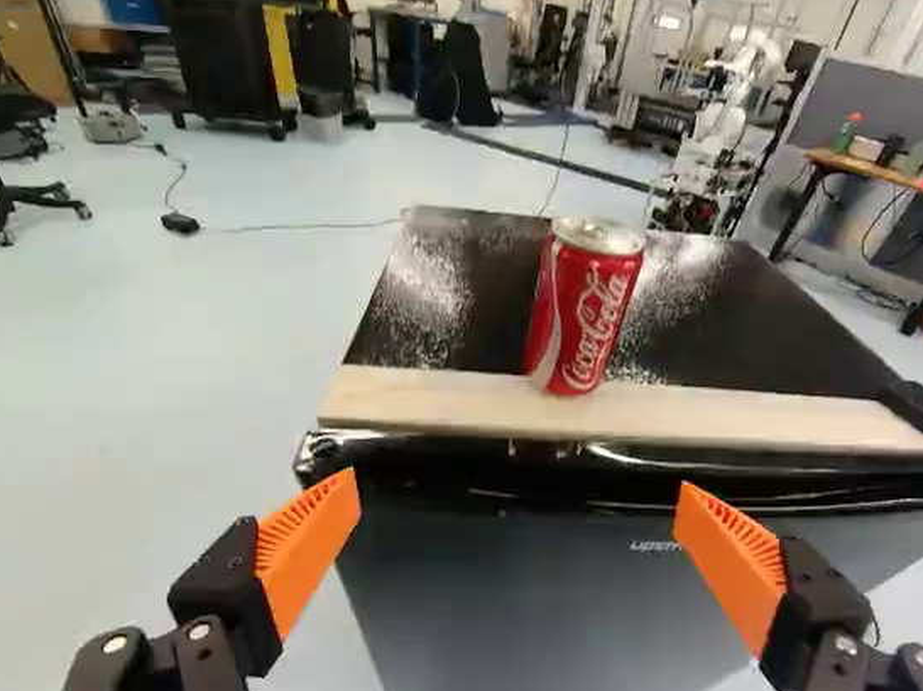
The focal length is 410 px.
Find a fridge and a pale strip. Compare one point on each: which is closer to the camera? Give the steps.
Fridge: at (523, 622), depth ≈ 36.0 cm
Pale strip: at (761, 416), depth ≈ 29.1 cm
Comparison: 29.1 < 36.0
Answer: pale strip
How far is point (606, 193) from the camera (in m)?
3.615
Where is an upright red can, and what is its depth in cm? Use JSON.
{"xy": [585, 308], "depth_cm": 23.4}
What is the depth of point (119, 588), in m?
0.828
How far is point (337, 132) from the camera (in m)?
3.654
